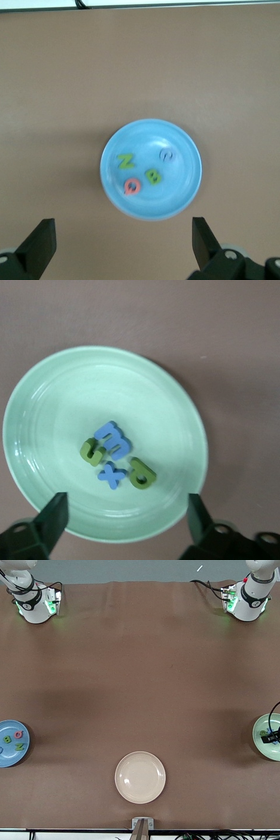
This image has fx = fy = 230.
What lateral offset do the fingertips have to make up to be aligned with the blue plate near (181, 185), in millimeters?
Roughly 98 mm right.
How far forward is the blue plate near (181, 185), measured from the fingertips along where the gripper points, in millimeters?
The blue plate near (181, 185): 294 mm.
